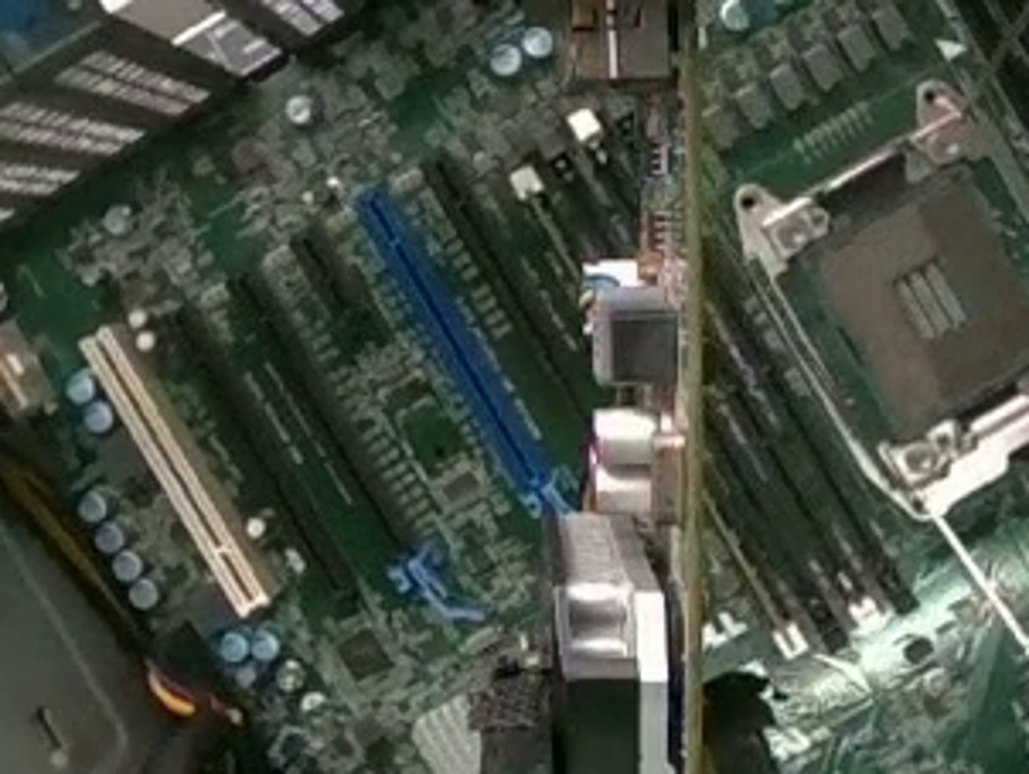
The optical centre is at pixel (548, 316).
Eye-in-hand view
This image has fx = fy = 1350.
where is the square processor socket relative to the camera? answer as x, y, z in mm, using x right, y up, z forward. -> (104, 2, 360)
